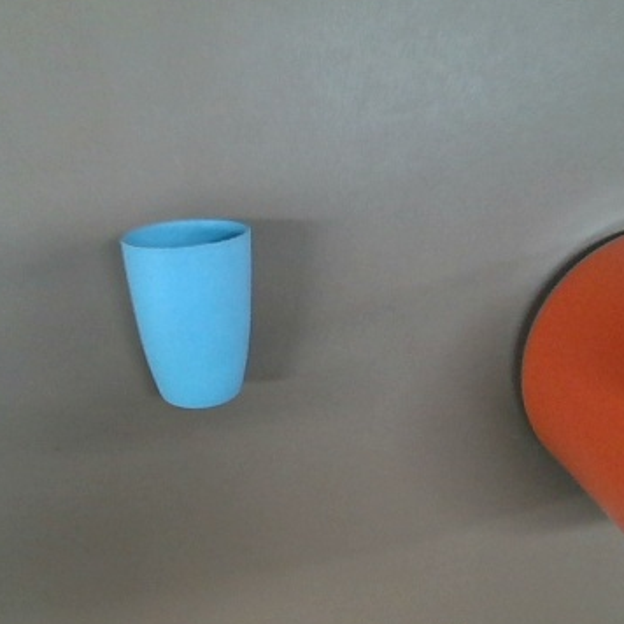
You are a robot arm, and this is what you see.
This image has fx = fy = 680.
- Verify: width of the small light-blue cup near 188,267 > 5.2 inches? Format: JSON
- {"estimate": false}
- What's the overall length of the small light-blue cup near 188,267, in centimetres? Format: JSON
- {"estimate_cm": 11.7}
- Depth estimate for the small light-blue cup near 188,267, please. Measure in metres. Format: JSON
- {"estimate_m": 0.376}
